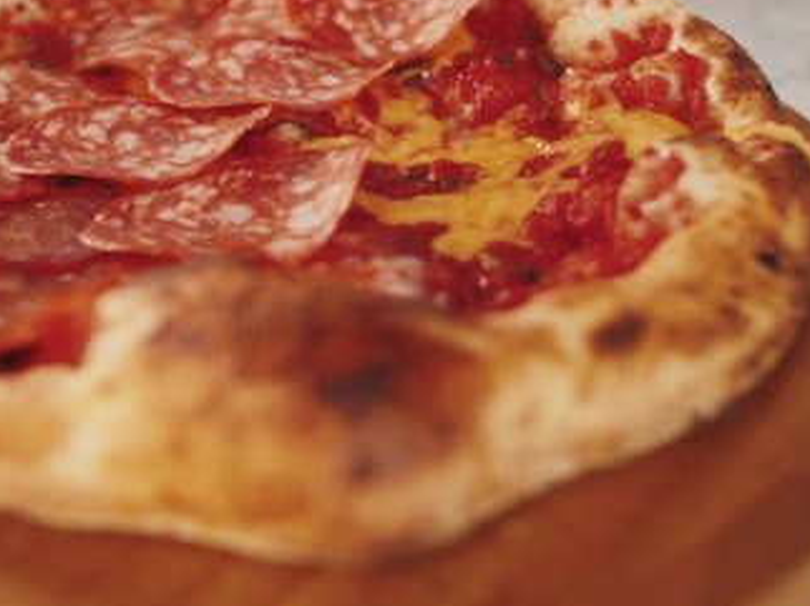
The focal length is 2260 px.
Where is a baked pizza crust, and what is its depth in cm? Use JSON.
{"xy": [240, 335], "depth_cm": 50.5}
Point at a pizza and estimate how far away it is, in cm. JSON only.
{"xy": [250, 235], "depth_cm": 58.6}
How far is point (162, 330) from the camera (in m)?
0.511
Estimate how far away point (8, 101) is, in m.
0.671
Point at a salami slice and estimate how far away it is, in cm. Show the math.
Position in the image: (240, 207)
Opposite edges: (86, 240), (358, 182)
Apparent span = sqrt((358 - 86)^2 + (240 - 182)^2) = 278 px
Real span ≈ 7.4 cm
Depth = focal length * real span / apparent span = 2260 * 7.4 / 278 = 60.2 cm
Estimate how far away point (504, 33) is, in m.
0.708
